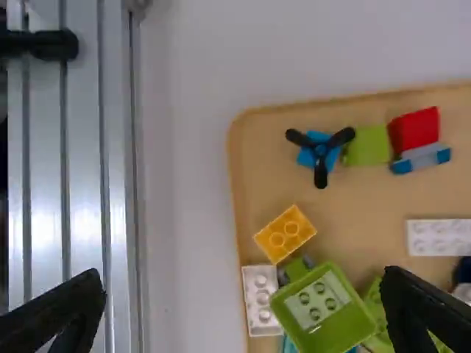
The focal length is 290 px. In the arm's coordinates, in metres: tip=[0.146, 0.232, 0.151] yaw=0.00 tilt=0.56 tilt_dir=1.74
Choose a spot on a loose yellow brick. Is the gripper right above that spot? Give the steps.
Loose yellow brick: pixel (286, 234)
Going straight down, the gripper lands at: (262, 233)
Error right in the picture ≈ 0.022 m
Error up in the picture ≈ 0.000 m
Picture right, in the arm's axes = (cos(yaw), sin(yaw)) = (cos(0.00), sin(0.00)) = (1.000, 0.000)
Picture up, in the arm's axes = (-sin(yaw), cos(yaw)) = (0.000, 1.000)
Move = error right × picture right + error up × picture up = 0.022 × (1.000, 0.000) + 0.000 × (0.000, 1.000) = (0.022, 0.000) m
Target = tip + move = (0.146, 0.232) + (0.022, 0.000) = (0.168, 0.232) m
Length of the move = √(0.022² + 0.000²) = 0.022 m
Lined up (within 0.02 m)? 0.022 ≥ 0.02, so no
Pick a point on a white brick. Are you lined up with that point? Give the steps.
White brick: pixel (261, 298)
Going straight down, the gripper lands at: (262, 233)
Error right in the picture ≈ -0.002 m
Error up in the picture ≈ -0.061 m
Picture right, in the arm's axes = (cos(yaw), sin(yaw)) = (cos(0.00), sin(0.00)) = (1.000, 0.000)
Picture up, in the arm's axes = (-sin(yaw), cos(yaw)) = (0.000, 1.000)
Move = error right × picture right + error up × picture up = -0.002 × (1.000, 0.000) + (-0.061) × (0.000, 1.000) = (-0.002, -0.061) m
Target = tip + move = (0.146, 0.232) + (-0.002, -0.061) = (0.144, 0.171) m
Length of the move = √((-0.002)² + (-0.061)²) = 0.061 m
Lined up (within 0.02 m)? 0.061 ≥ 0.02, so no
